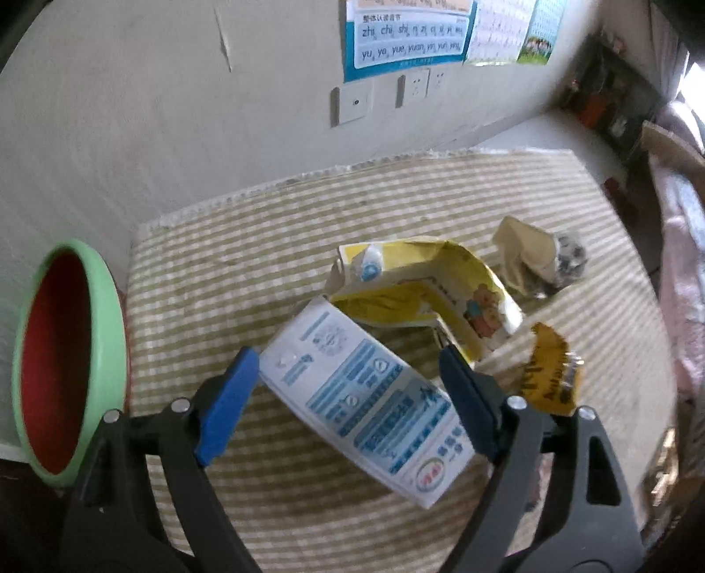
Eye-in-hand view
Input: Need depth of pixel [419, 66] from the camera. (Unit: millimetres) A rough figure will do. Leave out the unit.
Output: 458
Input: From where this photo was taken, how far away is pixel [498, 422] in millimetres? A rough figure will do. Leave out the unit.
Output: 65
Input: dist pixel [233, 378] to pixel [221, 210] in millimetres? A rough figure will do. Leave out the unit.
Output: 161
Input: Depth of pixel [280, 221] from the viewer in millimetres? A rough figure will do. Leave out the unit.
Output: 196
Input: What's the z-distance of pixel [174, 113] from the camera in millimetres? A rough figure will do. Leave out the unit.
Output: 264
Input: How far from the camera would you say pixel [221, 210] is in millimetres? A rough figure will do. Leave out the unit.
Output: 202
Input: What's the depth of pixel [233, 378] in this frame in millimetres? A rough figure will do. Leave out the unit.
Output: 86
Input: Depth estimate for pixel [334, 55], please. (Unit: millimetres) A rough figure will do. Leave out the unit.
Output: 343
